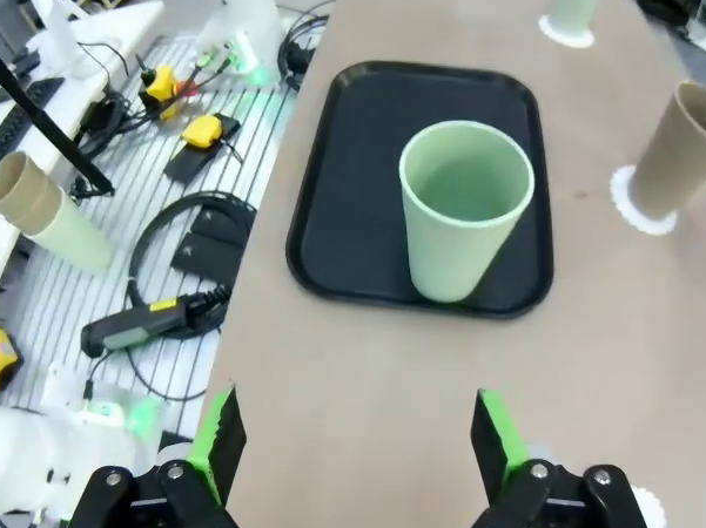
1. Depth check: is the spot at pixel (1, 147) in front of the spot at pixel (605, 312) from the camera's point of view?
nope
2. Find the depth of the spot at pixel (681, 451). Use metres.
The spot at pixel (681, 451) sits about 0.300 m away.
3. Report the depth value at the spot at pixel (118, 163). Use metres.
It's roughly 0.717 m from the lens.
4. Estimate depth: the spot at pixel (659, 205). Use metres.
0.385 m or so.
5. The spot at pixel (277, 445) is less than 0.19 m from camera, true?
nope
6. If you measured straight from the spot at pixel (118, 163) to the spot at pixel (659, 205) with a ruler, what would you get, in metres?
Around 0.863 m, point to point.
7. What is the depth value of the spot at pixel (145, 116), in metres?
I'd estimate 0.719 m.
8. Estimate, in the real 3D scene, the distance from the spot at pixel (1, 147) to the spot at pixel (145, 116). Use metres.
I get 0.387 m.
